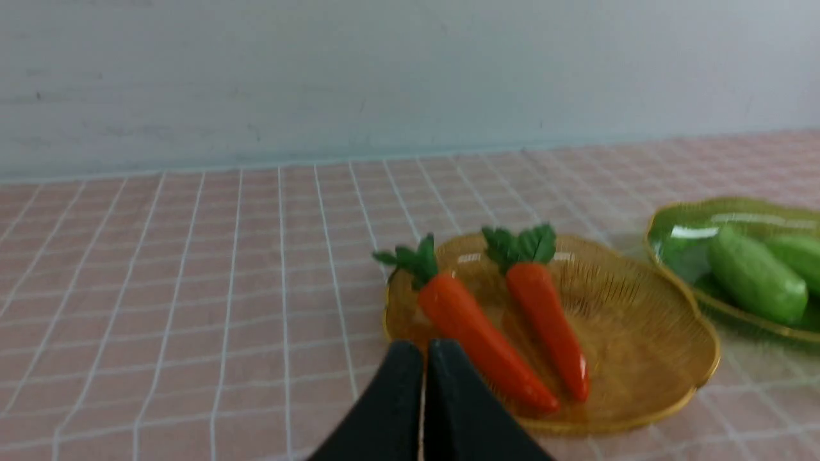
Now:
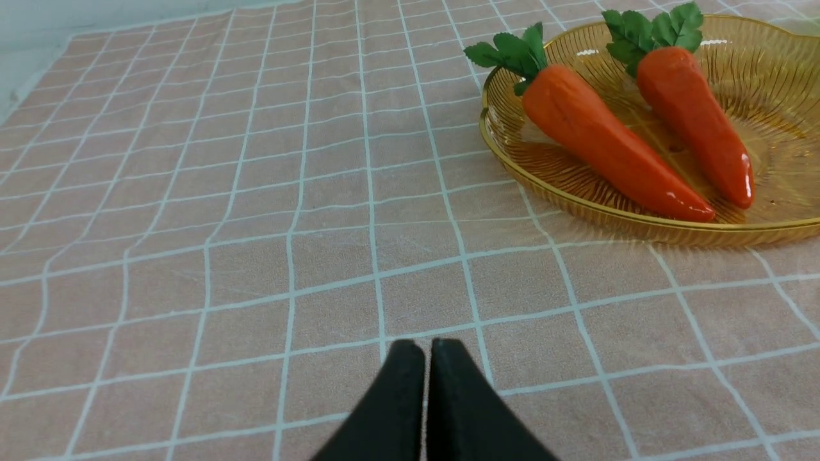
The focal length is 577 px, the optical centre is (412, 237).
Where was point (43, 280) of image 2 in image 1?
out of view
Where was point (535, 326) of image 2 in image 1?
hidden
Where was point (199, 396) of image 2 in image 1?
out of view
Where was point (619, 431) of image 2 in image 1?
out of view
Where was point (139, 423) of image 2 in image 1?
out of view
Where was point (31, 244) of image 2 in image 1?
out of view
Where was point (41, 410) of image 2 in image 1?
out of view
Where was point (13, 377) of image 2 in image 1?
out of view
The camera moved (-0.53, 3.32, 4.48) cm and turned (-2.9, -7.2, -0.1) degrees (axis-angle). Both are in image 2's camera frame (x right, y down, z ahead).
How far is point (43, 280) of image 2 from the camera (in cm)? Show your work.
In image 1: out of view, so can't triangulate
Estimated depth ~ 34.9 cm
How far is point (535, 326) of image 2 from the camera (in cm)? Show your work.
In image 1: hidden, so can't triangulate
Estimated depth ~ 28.0 cm
